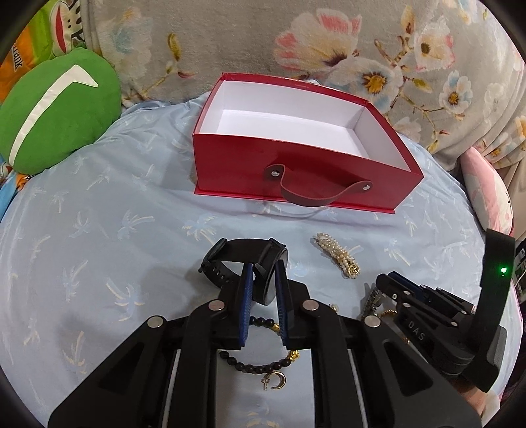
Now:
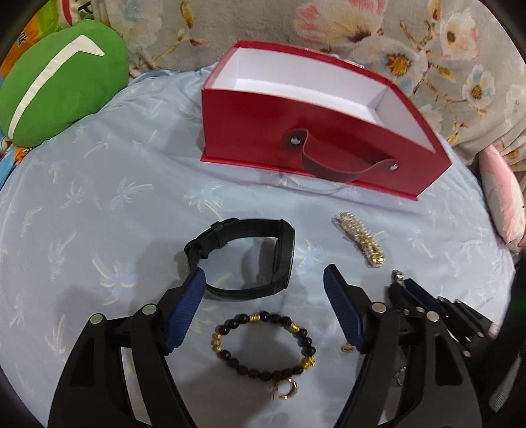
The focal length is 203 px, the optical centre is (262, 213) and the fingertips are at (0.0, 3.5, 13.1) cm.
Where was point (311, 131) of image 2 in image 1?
[288, 165]
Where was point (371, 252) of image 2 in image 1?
[346, 265]
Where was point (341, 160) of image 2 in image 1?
[316, 187]
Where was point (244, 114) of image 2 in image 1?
[229, 154]
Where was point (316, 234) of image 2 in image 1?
[296, 253]
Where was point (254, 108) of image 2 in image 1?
[238, 149]
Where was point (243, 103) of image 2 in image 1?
[228, 145]
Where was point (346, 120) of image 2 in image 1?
[320, 152]
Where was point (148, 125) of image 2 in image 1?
[144, 159]
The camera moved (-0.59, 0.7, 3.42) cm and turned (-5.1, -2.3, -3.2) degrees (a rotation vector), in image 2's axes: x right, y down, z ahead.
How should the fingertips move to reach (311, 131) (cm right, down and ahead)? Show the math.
In image 1: (288, 165)
Lens distortion: too large to triangulate
Depth by eye ≈ 18.1 cm
Right of the camera ≈ 4.7 cm
Down from the camera ≈ -8.0 cm
From the fingertips = (right, down, depth) - fingertips = (4.7, -8.0, 18.1) - (0.0, 3.5, 13.1) = (4.7, -11.5, 5.0) cm
Would the fingertips close on that exact spot? no
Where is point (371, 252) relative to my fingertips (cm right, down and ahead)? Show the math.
In image 1: (346, 265)
Lens distortion: too large to triangulate
Depth by eye ≈ 17.6 cm
Right of the camera ≈ 10.6 cm
Down from the camera ≈ 3.8 cm
From the fingertips = (right, down, depth) - fingertips = (10.6, 3.8, 17.6) - (0.0, 3.5, 13.1) = (10.6, 0.3, 4.5) cm
Would the fingertips close on that exact spot? no
